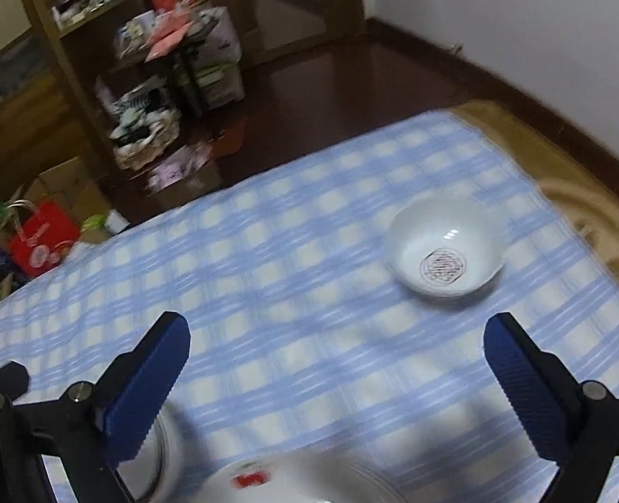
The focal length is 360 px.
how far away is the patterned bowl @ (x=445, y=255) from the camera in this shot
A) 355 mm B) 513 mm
A
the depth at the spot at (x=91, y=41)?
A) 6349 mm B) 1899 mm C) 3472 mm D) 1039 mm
D
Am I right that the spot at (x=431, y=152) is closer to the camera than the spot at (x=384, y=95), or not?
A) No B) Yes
B
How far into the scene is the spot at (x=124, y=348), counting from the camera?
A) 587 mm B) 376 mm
B
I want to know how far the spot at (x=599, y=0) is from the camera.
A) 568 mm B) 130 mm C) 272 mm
A
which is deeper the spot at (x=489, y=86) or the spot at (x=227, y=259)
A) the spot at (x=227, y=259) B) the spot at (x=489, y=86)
B
